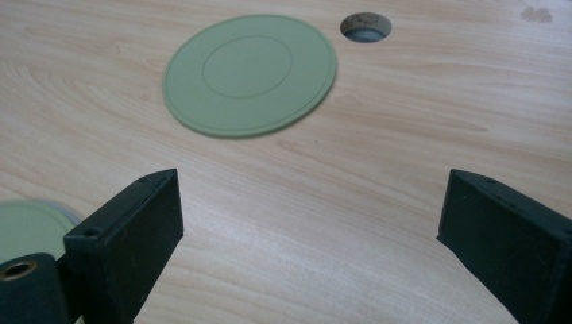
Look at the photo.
Depth to pixel (x=227, y=14), please. 32.5 cm
How far is pixel (x=305, y=232) from me, looking through this camera? 18.7 cm
Estimate how far pixel (x=104, y=22) lies from pixel (x=107, y=151) in the physical scene. 19.9 cm
Along the optical axis, what's the offset from pixel (x=223, y=168) to pixel (x=184, y=23)? 10.6 cm
So how far away from us is pixel (x=41, y=239) in this picture? 18.8 cm
Which is more close to camera, pixel (x=104, y=22) or pixel (x=107, y=151)? pixel (x=107, y=151)
How far is it from pixel (x=184, y=23) over to pixel (x=223, y=168)? 20.2 cm
